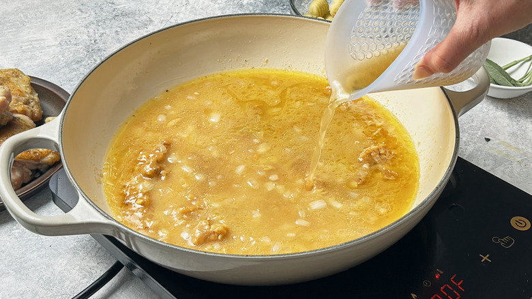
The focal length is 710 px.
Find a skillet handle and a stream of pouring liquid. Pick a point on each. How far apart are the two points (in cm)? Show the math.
Skillet handle: at (470, 94), depth ~ 53.7 cm
Stream of pouring liquid: at (342, 95), depth ~ 54.9 cm
Offset across the image ~ 9.6 cm
Depth offset = 54.9 - 53.7 = 1.2 cm
Total distance = sqrt(offset across the image**2 + depth offset**2) = sqrt(9.6**2 + 1.2**2) = 9.7 cm
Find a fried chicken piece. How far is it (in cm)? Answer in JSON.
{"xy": [31, 165], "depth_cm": 59.6}
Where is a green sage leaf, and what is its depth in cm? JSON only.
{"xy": [499, 74], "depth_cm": 66.7}
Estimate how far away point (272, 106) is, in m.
0.634
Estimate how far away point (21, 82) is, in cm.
65.3
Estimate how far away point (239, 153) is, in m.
0.577
